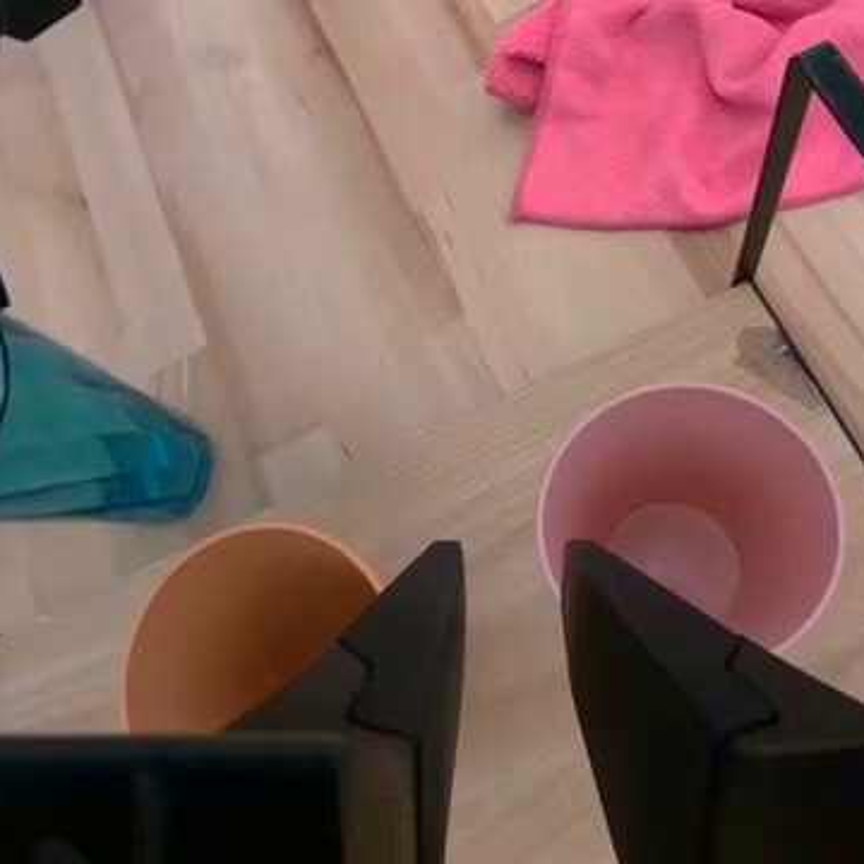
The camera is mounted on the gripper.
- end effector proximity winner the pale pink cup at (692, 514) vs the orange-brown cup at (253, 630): orange-brown cup
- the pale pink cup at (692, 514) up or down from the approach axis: down
